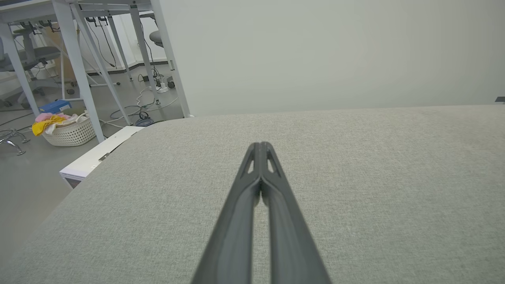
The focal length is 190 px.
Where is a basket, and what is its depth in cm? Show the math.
Location: (72, 134)
Endpoints: (65, 125), (74, 146)
Size in pixels = sqrt((74 - 65)^2 + (146 - 125)^2) = 23 px
Physical size ≈ 13.5 cm
Distance from the camera = focal length * physical size / size in pixels = 190 * 13.5 / 23 = 111.5 cm
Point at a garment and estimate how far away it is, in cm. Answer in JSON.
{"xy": [39, 126], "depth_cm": 102.1}
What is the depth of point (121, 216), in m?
0.256
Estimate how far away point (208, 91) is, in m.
0.723
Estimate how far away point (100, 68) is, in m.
1.145
